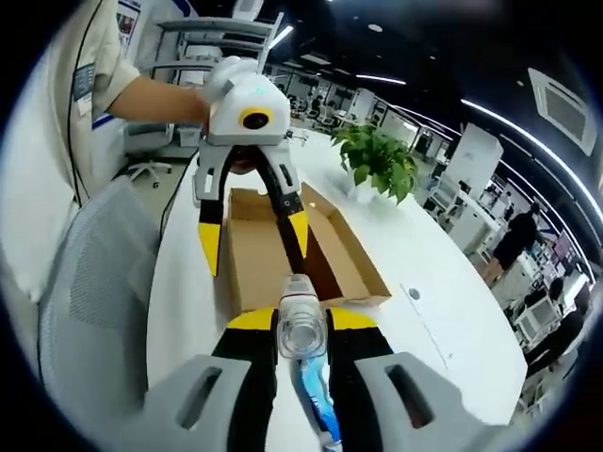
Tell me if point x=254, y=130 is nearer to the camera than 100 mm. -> nope
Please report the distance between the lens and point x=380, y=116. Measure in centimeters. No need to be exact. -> approx. 531 cm
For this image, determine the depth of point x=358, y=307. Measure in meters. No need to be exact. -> approx. 0.38 m
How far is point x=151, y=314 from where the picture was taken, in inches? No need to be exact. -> approx. 9 in
